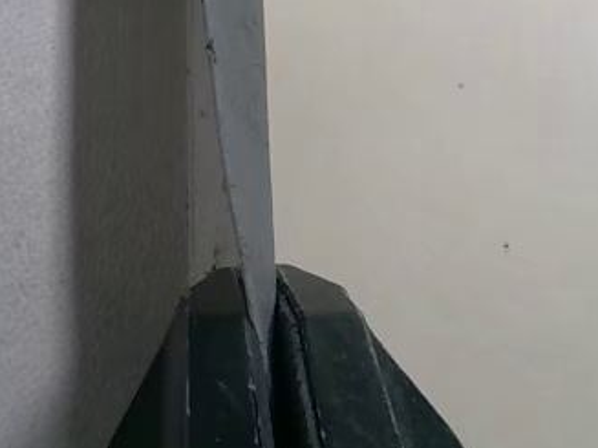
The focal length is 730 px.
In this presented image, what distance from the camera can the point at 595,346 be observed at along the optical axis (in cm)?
13.0

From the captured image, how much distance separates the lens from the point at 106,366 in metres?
0.103

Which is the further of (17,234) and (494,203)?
(494,203)

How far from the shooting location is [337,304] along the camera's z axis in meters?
0.077

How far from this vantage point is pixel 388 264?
123mm

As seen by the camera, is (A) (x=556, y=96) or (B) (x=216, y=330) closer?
(B) (x=216, y=330)

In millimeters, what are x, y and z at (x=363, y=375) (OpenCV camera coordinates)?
(6, 14, 70)

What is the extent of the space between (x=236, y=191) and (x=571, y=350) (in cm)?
7.2

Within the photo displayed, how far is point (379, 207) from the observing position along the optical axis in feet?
0.412

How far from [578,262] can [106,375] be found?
0.274ft

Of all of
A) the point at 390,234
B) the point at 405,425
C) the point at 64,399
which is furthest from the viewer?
the point at 390,234

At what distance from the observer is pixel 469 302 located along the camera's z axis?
126mm

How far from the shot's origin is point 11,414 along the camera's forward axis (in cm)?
9.6

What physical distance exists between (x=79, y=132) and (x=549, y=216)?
0.272 ft

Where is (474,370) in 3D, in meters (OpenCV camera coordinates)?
(0.028, 0.024, 0.123)

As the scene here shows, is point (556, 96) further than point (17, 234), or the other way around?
point (556, 96)

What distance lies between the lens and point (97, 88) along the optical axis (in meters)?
0.116

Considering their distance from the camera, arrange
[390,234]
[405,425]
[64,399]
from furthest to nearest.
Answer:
[390,234] → [64,399] → [405,425]

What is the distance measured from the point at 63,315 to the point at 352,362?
0.051 meters

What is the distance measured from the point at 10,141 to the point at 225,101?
0.134ft

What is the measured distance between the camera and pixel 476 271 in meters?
0.128

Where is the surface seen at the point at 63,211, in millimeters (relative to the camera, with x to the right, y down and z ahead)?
(-36, -2, 108)

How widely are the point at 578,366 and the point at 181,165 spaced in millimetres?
74
